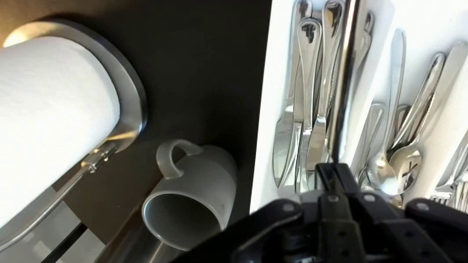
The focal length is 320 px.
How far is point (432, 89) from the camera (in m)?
0.32
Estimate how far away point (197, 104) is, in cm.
38.1
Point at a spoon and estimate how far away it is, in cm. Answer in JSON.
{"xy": [406, 157], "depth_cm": 34.7}
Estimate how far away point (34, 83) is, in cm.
28.0
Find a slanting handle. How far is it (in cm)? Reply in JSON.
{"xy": [171, 172], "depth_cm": 32.9}
